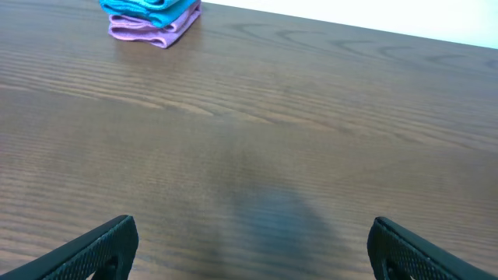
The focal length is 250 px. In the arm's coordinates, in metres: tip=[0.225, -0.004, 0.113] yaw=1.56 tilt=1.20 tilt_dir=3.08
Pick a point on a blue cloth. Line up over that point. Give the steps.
Blue cloth: pixel (161, 18)
Spot straight below the gripper: below the picture
Offset right in the picture ~ -0.125 m
Offset up in the picture ~ 0.347 m
Picture right, in the arm's axes = (cos(yaw), sin(yaw)) = (cos(1.56), sin(1.56)) = (0.011, 1.000)
Picture up, in the arm's axes = (-sin(yaw), cos(yaw)) = (-1.000, 0.011)
Move = offset right * picture right + offset up * picture up = -0.125 * (0.011, 1.000) + 0.347 * (-1.000, 0.011) = (-0.348, -0.121) m
Target = tip + move = (0.225, -0.004) + (-0.348, -0.121) = (-0.123, -0.125) m
Distance to move = sqrt((-0.348)**2 + (-0.121)**2) = 0.368 m
Already lined up (within 0.02 m)? 0.368 >= 0.02, so no
